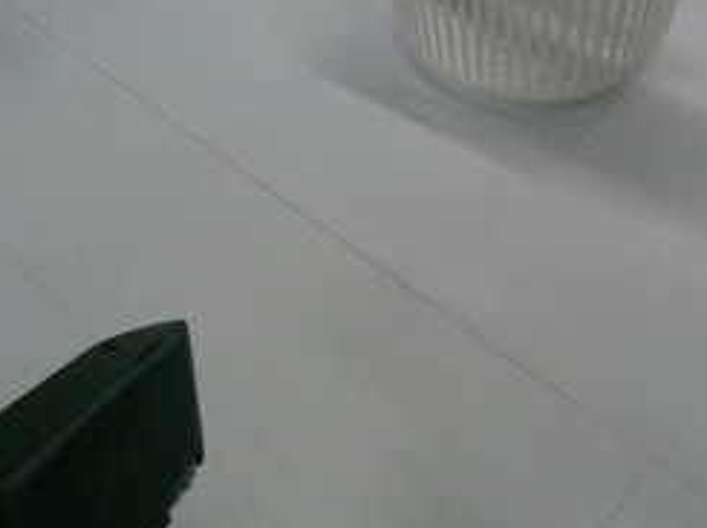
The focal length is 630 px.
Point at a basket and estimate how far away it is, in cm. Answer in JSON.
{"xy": [538, 15], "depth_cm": 23.3}
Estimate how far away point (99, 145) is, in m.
0.294
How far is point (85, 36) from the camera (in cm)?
33.7
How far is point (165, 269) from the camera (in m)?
0.254
